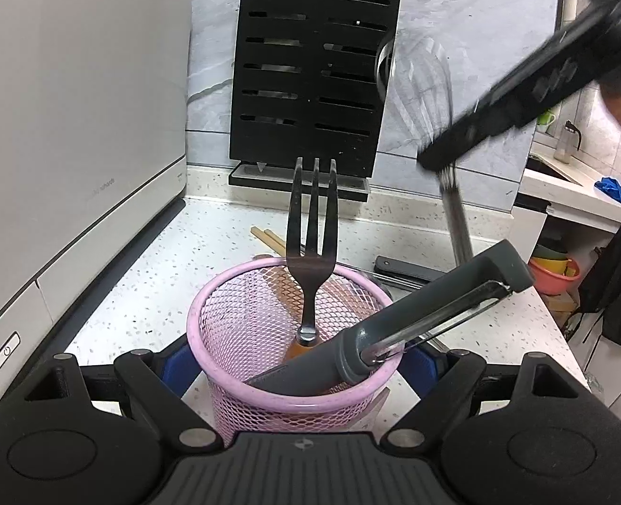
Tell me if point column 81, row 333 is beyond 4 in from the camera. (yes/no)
yes
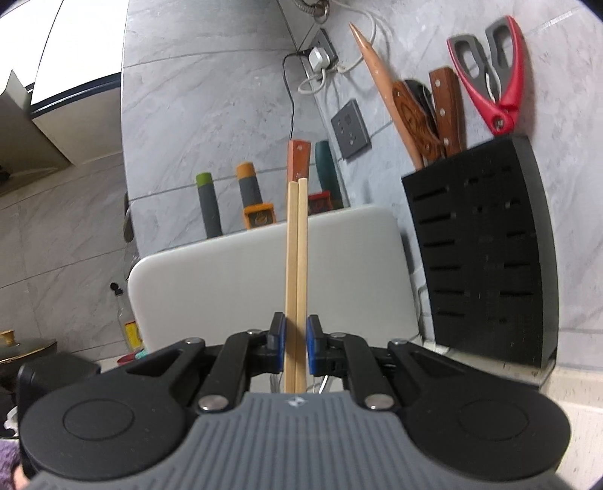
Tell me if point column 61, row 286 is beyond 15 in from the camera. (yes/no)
yes
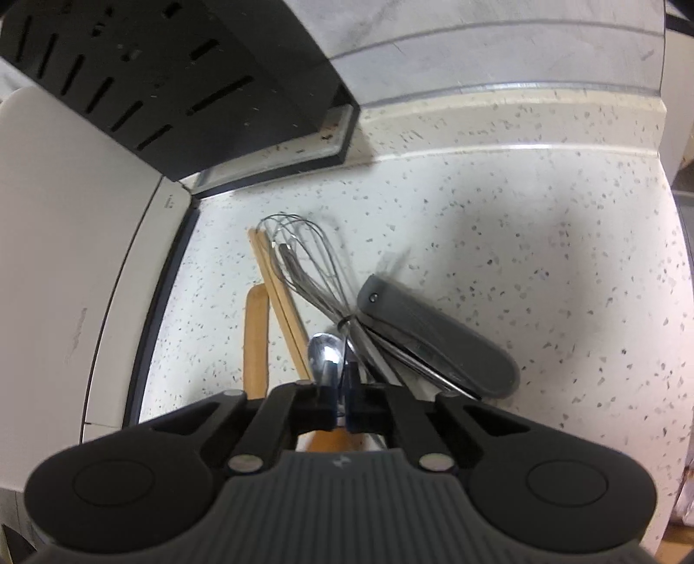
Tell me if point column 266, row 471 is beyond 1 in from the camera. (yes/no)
yes
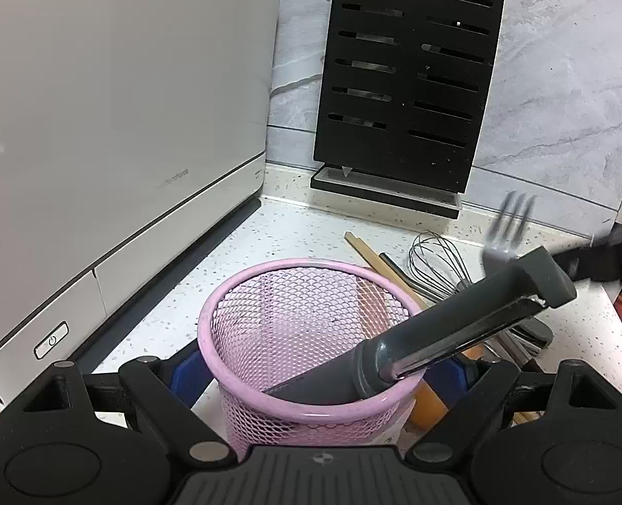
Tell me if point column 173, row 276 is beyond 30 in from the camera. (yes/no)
no
